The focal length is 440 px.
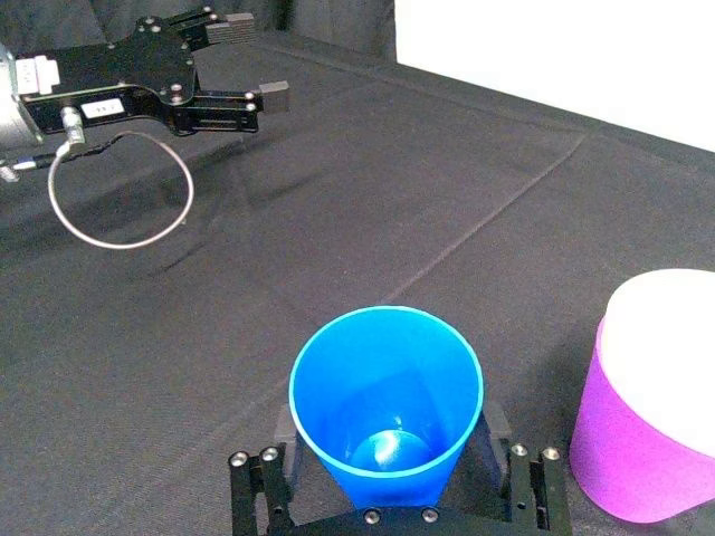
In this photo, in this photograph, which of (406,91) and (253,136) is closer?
(253,136)

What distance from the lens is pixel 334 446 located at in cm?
18.3

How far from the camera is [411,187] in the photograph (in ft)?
1.209

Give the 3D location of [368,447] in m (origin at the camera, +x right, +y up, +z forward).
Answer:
(0.003, -0.082, 0.210)

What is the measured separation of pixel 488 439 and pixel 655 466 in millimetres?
51

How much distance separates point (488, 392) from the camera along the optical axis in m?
0.229

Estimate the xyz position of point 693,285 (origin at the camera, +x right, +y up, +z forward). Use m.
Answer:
(0.111, -0.003, 0.146)

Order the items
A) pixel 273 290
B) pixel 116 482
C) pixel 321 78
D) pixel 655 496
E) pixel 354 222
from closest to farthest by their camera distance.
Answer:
pixel 655 496 → pixel 116 482 → pixel 273 290 → pixel 354 222 → pixel 321 78

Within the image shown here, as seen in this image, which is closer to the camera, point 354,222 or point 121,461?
point 121,461

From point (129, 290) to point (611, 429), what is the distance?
0.299 metres

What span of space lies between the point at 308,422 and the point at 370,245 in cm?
17.9

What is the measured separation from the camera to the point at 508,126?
1.399 feet

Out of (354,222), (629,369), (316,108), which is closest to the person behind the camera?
(629,369)

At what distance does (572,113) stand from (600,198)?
0.473 ft

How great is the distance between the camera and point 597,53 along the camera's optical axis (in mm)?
636

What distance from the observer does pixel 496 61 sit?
2.514 ft

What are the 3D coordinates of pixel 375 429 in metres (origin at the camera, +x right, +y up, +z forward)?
(0.007, -0.075, 0.212)

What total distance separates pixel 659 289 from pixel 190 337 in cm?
24.5

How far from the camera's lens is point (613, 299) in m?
0.145

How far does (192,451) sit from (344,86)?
17.80 inches

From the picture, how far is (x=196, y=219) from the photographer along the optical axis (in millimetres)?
362

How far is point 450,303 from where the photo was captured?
0.901 ft

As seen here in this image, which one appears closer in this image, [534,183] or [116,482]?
[116,482]
